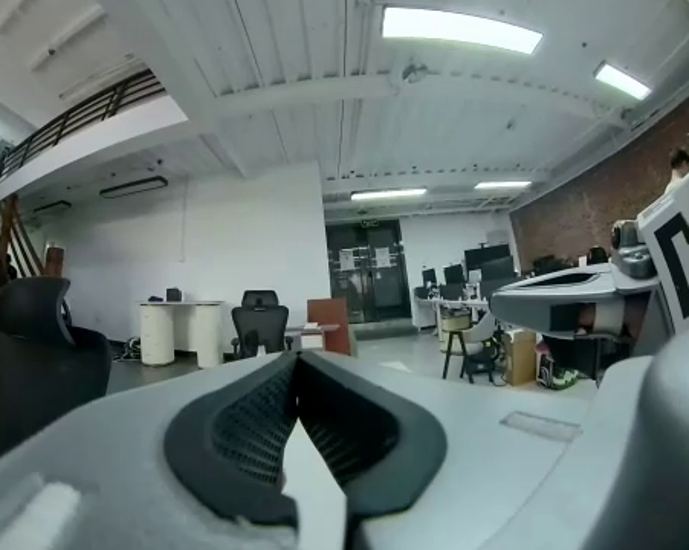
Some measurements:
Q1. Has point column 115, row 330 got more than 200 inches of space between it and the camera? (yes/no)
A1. no

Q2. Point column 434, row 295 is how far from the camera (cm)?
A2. I'd estimate 435.2 centimetres.

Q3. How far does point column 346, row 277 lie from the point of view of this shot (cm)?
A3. I'd say 511.9 centimetres.

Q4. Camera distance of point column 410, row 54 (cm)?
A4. About 140.3 centimetres.

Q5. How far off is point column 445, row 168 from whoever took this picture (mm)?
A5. Looks like 3598 millimetres.

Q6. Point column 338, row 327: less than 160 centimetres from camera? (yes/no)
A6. no

